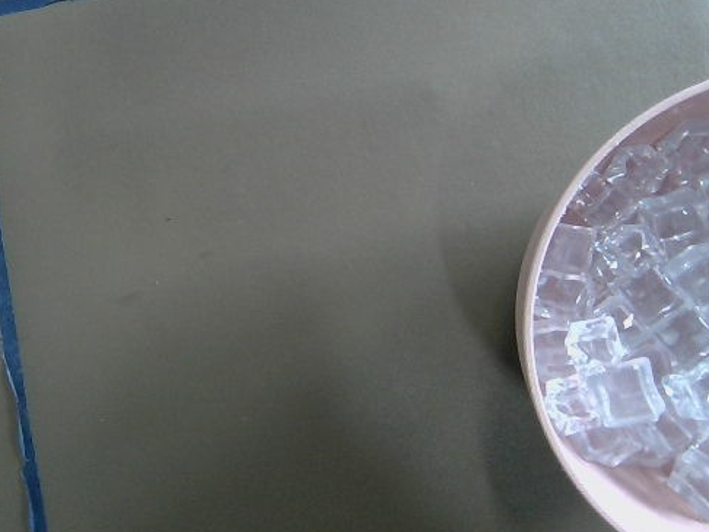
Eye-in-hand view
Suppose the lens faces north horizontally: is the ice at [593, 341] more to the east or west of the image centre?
East.
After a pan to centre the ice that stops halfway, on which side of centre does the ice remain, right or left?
Right.
